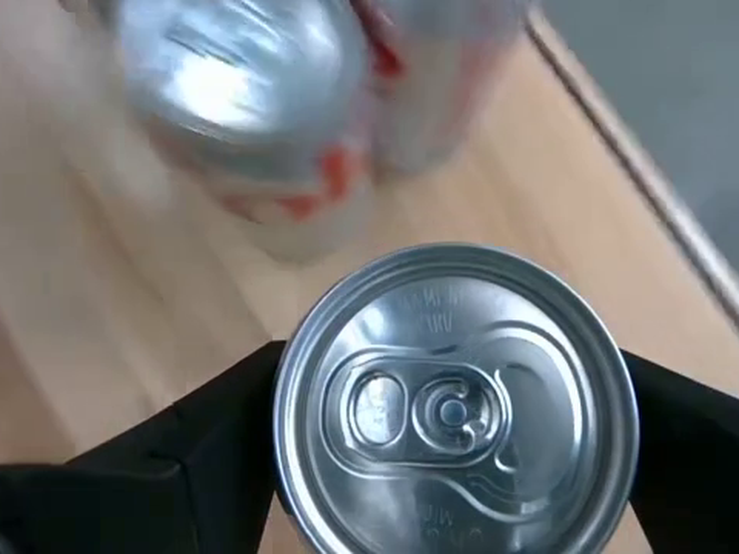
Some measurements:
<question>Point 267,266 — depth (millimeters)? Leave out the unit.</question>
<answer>244</answer>
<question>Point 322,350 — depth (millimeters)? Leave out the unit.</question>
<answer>80</answer>
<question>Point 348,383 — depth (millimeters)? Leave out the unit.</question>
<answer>78</answer>
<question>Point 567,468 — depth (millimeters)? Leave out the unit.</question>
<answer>73</answer>
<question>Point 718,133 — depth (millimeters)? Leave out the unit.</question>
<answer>1253</answer>
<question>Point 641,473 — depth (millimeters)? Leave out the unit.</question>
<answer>81</answer>
